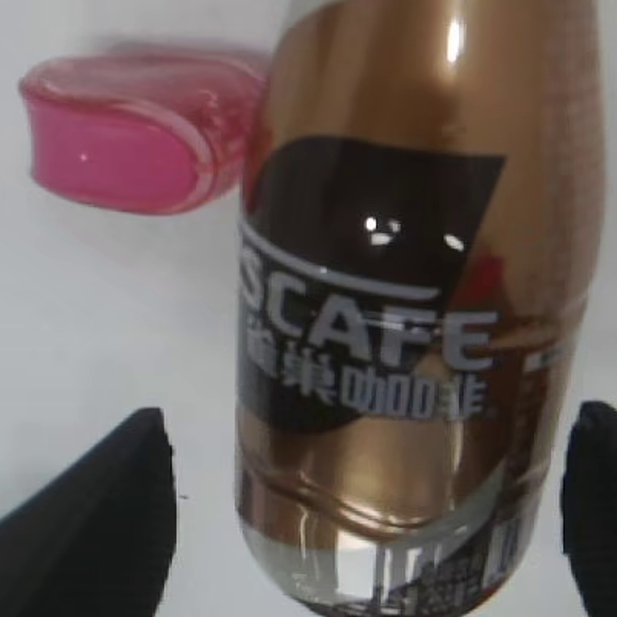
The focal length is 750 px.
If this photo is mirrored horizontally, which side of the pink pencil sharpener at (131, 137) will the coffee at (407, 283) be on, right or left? Left.
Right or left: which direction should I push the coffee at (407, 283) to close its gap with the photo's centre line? Left.
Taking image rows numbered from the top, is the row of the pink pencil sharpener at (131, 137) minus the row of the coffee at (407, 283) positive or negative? Negative.
